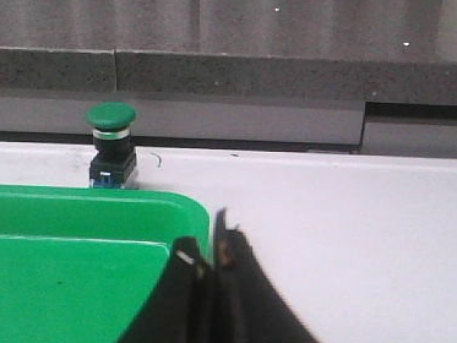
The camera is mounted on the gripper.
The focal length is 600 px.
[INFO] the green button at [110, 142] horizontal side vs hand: Left.
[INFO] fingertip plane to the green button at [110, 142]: 32 cm.
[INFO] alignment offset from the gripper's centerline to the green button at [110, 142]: 7 cm left and 10 cm down.
